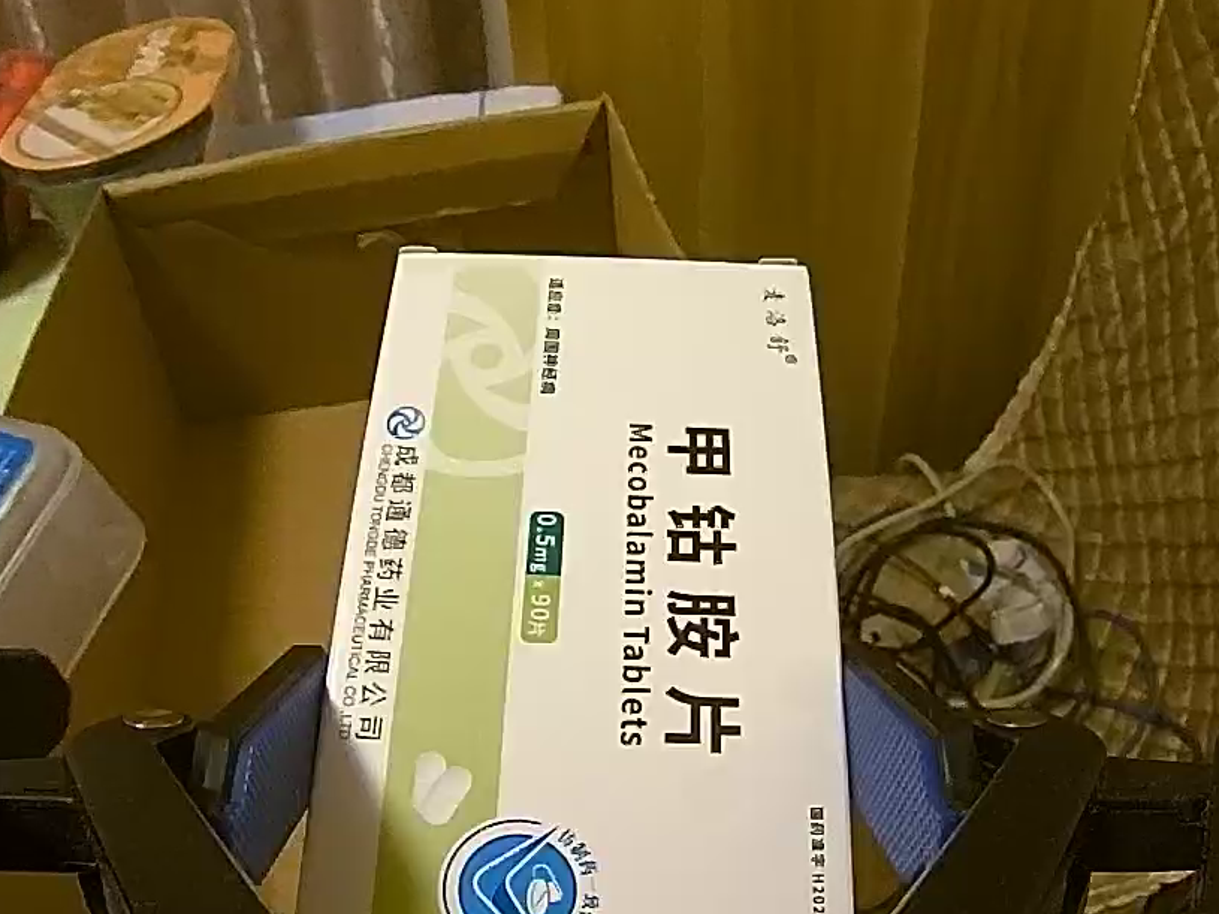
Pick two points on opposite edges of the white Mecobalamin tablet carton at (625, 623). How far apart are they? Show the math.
True span ~ 6.3 cm
Opposite edges: (337, 616), (836, 629)
Apparent span = sqrt((836 - 337)**2 + (629 - 616)**2) = 499 px
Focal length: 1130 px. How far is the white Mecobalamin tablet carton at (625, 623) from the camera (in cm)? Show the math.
Distance = focal length * true span / apparent span = 1130 * 6.3 / 499 = 14.3 cm
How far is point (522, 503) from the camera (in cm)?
14.9
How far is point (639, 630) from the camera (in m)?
0.138
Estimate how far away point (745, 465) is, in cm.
15.2
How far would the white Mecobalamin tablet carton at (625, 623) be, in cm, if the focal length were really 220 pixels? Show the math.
Distance = focal length * true span / apparent span = 220 * 6.3 / 499 = 2.8 cm
